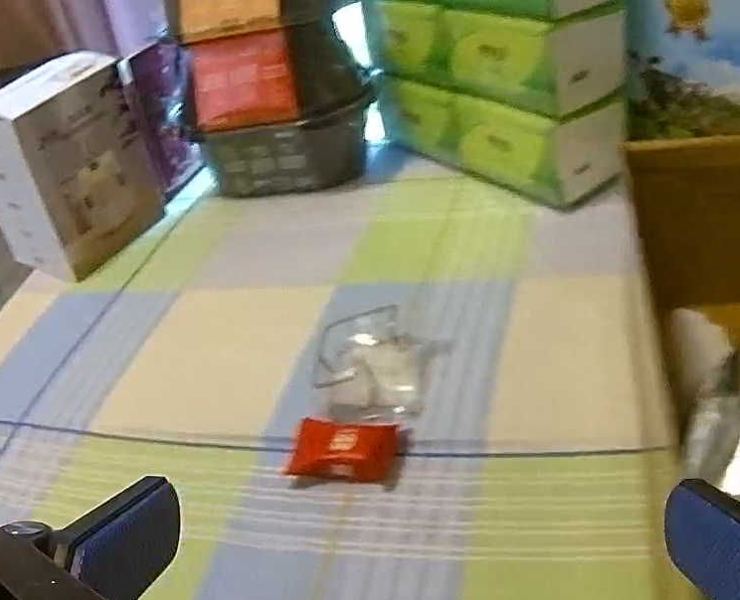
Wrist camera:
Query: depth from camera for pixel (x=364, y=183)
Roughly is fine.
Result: 739mm.
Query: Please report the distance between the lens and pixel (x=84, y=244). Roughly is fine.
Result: 693mm.
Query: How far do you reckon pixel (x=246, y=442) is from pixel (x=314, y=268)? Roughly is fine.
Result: 197mm.
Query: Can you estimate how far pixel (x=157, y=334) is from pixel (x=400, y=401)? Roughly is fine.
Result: 235mm.
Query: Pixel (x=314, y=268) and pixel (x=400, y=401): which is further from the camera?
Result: Pixel (x=314, y=268).
